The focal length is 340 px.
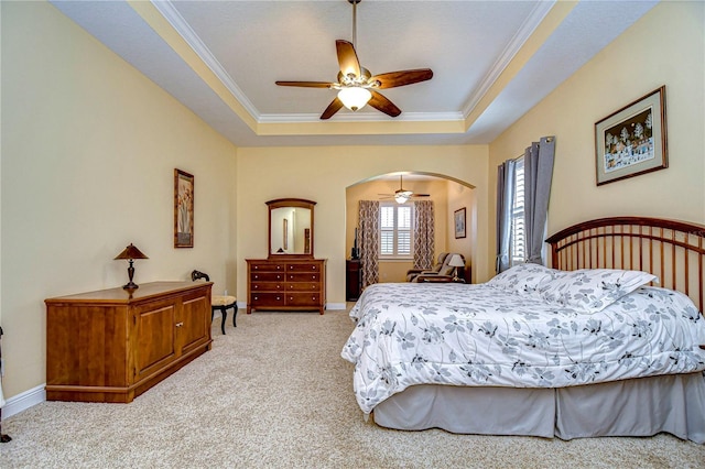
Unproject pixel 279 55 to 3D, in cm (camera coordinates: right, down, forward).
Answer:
(-77, -189, 359)

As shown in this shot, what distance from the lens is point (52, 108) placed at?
2.50 meters

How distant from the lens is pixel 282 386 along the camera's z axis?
2746 millimetres

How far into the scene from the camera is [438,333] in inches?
81.8

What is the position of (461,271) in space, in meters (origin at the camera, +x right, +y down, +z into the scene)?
(2.14, 0.73, 6.71)

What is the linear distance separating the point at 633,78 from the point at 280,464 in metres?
3.62

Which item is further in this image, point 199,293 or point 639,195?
point 199,293

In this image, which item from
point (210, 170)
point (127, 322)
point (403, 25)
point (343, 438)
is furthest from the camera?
point (210, 170)

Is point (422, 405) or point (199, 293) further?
point (199, 293)

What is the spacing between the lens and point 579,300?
2.23 meters

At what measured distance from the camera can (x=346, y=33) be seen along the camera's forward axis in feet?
10.5

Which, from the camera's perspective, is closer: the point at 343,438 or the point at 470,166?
the point at 343,438

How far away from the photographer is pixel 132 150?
3.35 metres

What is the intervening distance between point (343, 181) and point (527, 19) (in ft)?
11.7

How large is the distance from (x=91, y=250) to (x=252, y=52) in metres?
2.42

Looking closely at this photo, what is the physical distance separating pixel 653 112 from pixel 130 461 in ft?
13.0

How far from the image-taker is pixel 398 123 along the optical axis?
5262 mm

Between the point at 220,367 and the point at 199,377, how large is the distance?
0.25 metres

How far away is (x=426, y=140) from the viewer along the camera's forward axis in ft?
18.3

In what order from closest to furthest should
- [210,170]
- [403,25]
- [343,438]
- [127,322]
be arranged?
[343,438]
[127,322]
[403,25]
[210,170]

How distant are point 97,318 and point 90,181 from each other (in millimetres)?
1181

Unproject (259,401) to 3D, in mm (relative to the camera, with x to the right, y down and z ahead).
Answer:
(-681, 1221, 2494)

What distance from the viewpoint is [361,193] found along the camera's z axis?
28.5 feet
